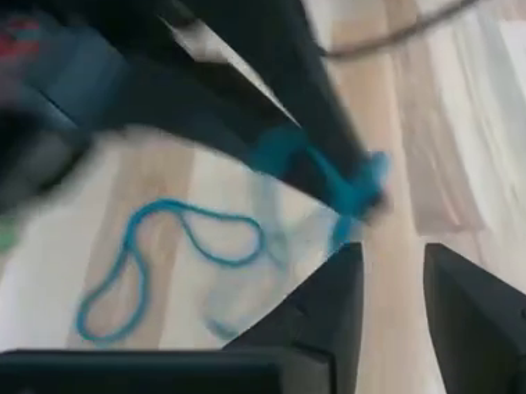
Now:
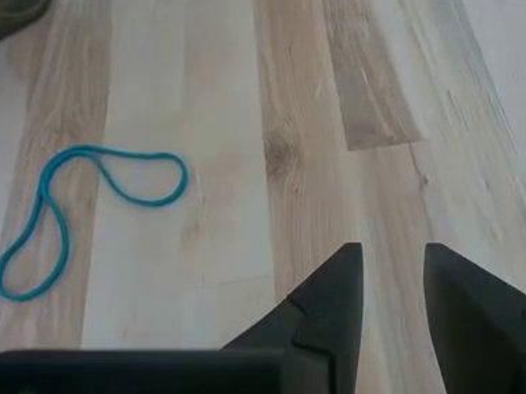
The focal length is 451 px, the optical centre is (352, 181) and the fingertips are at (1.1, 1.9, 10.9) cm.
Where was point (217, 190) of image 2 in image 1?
[293, 260]
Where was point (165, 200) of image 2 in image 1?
[242, 261]
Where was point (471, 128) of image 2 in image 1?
out of view
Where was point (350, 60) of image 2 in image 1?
[420, 147]
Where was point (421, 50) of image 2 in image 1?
[487, 143]
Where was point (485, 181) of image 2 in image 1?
out of view
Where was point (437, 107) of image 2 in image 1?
[501, 198]
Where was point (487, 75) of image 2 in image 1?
out of view
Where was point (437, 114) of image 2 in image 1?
[501, 205]
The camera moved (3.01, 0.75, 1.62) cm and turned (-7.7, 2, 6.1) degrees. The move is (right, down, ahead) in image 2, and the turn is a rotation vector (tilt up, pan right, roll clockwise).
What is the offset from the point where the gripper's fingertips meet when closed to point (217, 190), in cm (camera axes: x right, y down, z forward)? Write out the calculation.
Match in image 1: (293, 260)
Lens distortion: small
With the camera's turn undone = (293, 260) rotated by (7.7, -2, -6.1) degrees = (283, 206)
Shift in x = 283 - 217 = 66 px
Pixels from centre = 283 - 352 = -69 px
Depth = (focal length * move right - pixels from centre * move ahead) / shift = (451 * 3.01 - (-69) * 1.62) / 66 = (1357.51 - (-111.78)) / 66 = 1469.29 / 66 = 22.3 cm
Right of the camera = (x - centre x) * depth / focal length = (217 - 352) * 22.3 / 451 = -6.7 cm
Down from the camera = (y - centre y) * depth / focal length = (190 - 181) * 22.3 / 451 = 0.4 cm
Offset = (right, down, depth) - fingertips = (-6.7, 0.4, 22.3) - (1.1, 1.9, 10.9) = (-7.8, -1.5, 11.4) cm
Between the fingers? no
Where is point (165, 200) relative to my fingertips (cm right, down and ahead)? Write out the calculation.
Match in image 1: (242, 261)
Lens distortion: small
With the camera's turn undone = (242, 261) rotated by (7.7, -2, -6.1) degrees = (233, 212)
Shift in x = 233 - 165 = 68 px
Pixels from centre = 233 - 352 = -119 px
Depth = (focal length * move right - pixels from centre * move ahead) / shift = (451 * 3.01 - (-119) * 1.62) / 68 = (1357.51 - (-192.78)) / 68 = 1550.29 / 68 = 22.8 cm
Right of the camera = (x - centre x) * depth / focal length = (165 - 352) * 22.8 / 451 = -9.5 cm
Down from the camera = (y - centre y) * depth / focal length = (200 - 181) * 22.8 / 451 = 1.0 cm
Offset = (right, down, depth) - fingertips = (-9.5, 1.0, 22.8) - (1.1, 1.9, 10.9) = (-10.6, -0.9, 11.9) cm
Between the fingers? no
